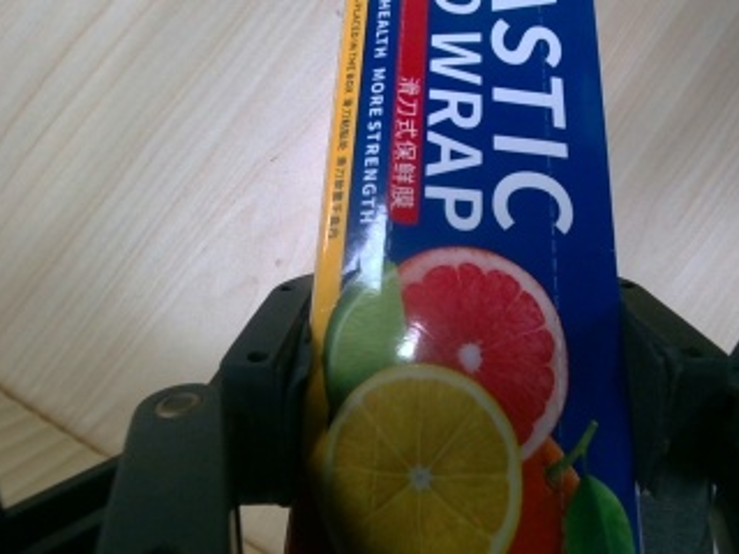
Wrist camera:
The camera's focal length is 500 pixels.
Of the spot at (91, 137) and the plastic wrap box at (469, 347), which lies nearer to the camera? plastic wrap box at (469, 347)
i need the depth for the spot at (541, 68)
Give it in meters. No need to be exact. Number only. 0.11
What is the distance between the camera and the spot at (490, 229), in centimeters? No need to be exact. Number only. 9
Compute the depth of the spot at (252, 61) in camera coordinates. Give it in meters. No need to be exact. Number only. 0.25
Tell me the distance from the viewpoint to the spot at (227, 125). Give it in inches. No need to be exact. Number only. 10
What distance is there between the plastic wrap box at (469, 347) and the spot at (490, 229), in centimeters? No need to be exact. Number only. 2
